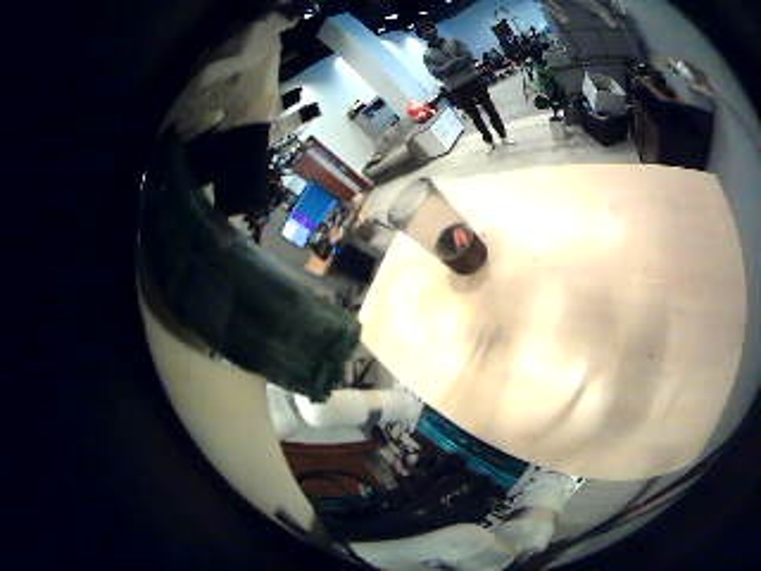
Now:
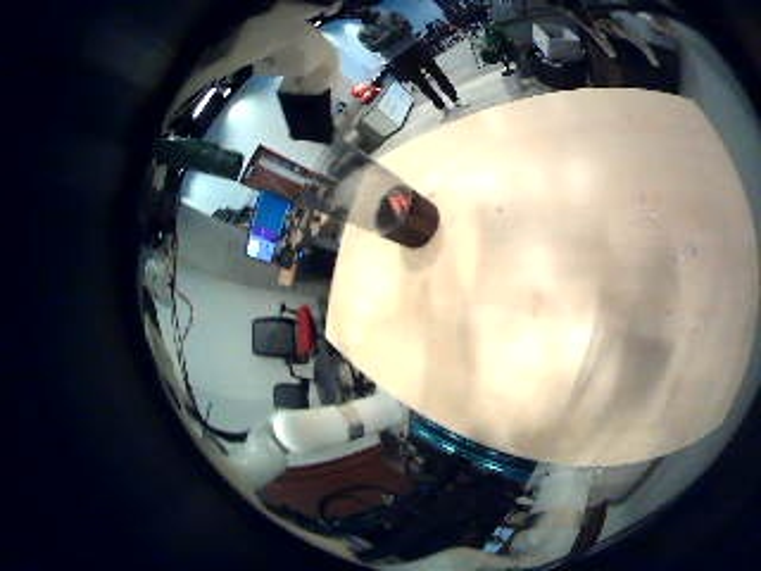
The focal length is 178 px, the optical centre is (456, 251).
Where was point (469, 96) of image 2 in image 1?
[516, 135]
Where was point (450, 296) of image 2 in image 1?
[485, 320]
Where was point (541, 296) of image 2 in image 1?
[556, 332]
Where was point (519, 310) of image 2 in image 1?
[538, 340]
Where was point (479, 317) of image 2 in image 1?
[506, 340]
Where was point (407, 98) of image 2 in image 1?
[458, 125]
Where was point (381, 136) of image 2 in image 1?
[429, 156]
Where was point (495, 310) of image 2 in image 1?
[520, 337]
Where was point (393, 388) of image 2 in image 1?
[416, 386]
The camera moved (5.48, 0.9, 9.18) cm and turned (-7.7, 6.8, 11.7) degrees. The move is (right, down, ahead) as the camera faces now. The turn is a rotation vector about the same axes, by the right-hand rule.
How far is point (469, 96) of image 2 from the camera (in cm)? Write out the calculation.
Same point in image 1: (516, 135)
Lens distortion: too large to triangulate
Depth by eye ~ 170.6 cm
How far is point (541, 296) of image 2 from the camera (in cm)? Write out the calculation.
Same point in image 1: (556, 332)
Lens distortion: too large to triangulate
Depth by eye ~ 24.1 cm
